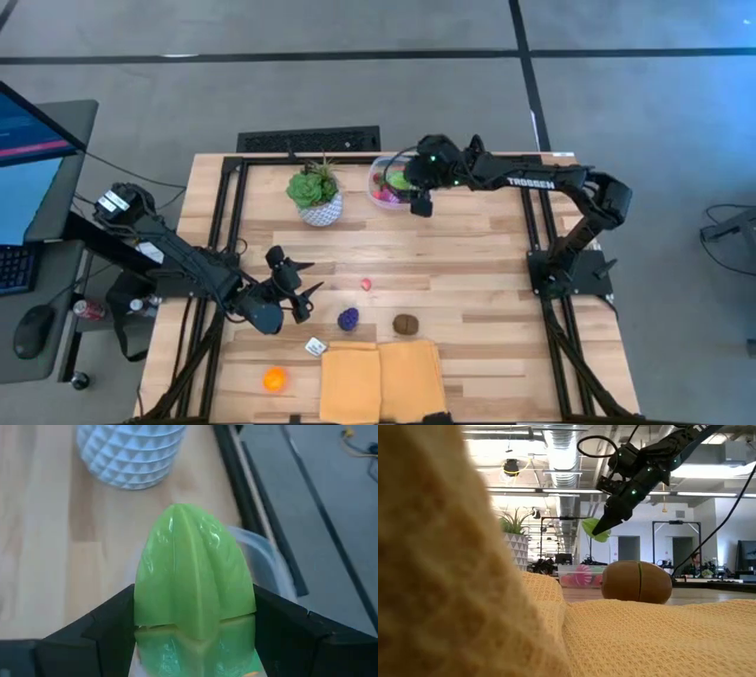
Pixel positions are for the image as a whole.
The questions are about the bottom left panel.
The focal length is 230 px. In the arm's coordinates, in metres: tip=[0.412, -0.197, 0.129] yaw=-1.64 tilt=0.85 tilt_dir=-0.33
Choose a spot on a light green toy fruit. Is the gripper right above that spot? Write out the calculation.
Light green toy fruit: at (194, 590)
Going straight down, the gripper lands at: (191, 591)
Gap right in the picture ≈ -0.009 m
Gap up in the picture ≈ -0.007 m
Picture right, in the arm's axes = (cos(yaw), sin(yaw)) = (cos(-1.64), sin(-1.64)) = (-0.069, -0.998)
Picture up, in the arm's axes = (-sin(yaw), cos(yaw)) = (0.998, -0.069)
Move = gap right × picture right + gap up × picture up = -0.009 × (-0.069, -0.998) + (-0.007) × (0.998, -0.069) = (-0.006, 0.009) m
Target = tip + move = (0.412, -0.197) + (-0.006, 0.009) = (0.406, -0.188) m
Distance to move = √((-0.006)² + 0.009²) = 0.011 m
Lined up (within 0.02 m)? 0.011 < 0.02, so yes
